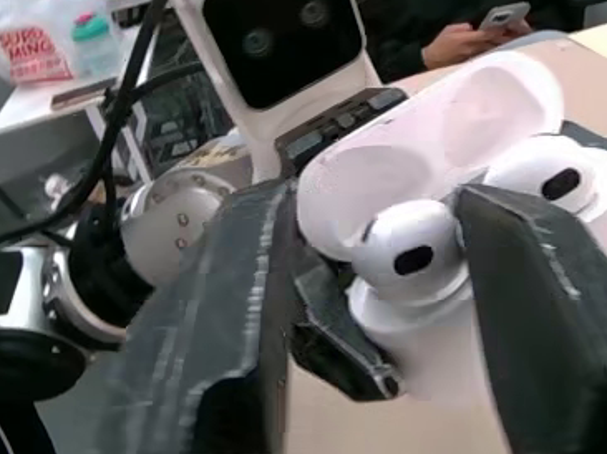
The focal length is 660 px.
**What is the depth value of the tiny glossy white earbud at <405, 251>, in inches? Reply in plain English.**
The depth of the tiny glossy white earbud at <405, 251> is 4.5in.

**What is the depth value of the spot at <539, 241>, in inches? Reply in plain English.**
The depth of the spot at <539, 241> is 2.9in.

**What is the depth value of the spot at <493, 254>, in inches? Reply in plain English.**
The depth of the spot at <493, 254> is 3.3in.

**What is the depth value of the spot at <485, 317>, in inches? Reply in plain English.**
The depth of the spot at <485, 317> is 3.4in.

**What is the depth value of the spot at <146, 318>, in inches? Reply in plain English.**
The depth of the spot at <146, 318> is 2.6in.

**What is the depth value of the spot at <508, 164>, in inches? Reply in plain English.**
The depth of the spot at <508, 164> is 4.4in.

